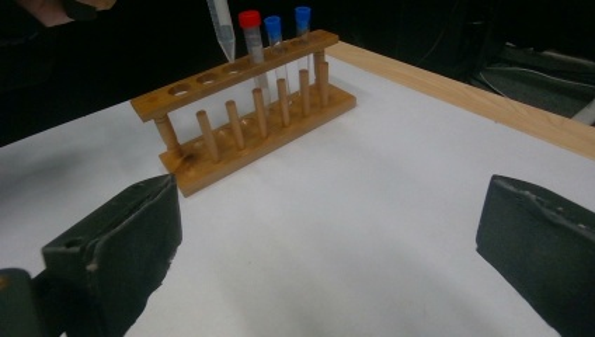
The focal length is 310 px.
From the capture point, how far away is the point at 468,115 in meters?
0.37

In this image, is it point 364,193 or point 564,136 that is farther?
point 564,136

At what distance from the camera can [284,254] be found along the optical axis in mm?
249

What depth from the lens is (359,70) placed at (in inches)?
18.77

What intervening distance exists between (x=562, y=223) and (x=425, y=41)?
1.54 metres

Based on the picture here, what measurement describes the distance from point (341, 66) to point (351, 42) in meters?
1.17

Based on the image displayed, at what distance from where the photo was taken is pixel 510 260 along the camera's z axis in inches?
3.01

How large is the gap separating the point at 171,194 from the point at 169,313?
0.595 feet

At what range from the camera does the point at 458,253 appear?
9.29 inches

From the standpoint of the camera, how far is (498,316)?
0.20 m

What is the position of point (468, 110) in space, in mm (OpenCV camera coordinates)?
(231, -78, 410)

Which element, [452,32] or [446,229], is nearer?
[446,229]

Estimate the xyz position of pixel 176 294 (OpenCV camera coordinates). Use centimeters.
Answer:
(-9.2, 9.6, 23.2)

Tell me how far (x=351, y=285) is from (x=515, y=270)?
0.533 feet

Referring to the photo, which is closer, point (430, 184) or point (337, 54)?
point (430, 184)

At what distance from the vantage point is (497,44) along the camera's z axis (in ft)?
5.26

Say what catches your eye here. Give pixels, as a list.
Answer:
- rack [246, 118]

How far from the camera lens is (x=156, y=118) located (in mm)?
290
